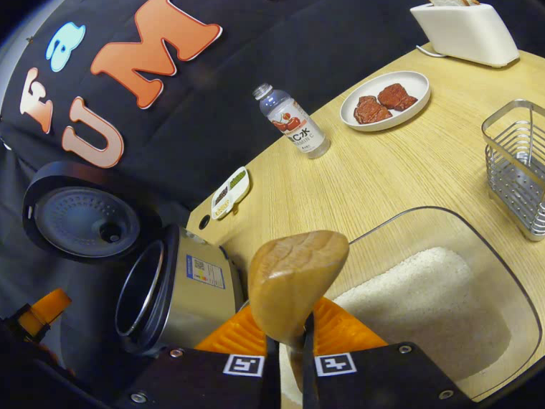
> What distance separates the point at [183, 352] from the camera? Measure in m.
From the viewpoint of this photo, the point at [183, 352] is 0.068 m away.
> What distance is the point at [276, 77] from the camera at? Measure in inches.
The point at [276, 77] is at a depth of 21.9 in.
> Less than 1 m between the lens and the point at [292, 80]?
Yes.
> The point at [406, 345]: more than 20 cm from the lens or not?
No.
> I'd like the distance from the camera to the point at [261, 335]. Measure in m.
The distance from the camera to the point at [261, 335] is 0.094 m.
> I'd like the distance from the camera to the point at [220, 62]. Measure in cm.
The point at [220, 62] has a depth from the camera of 51.2 cm.
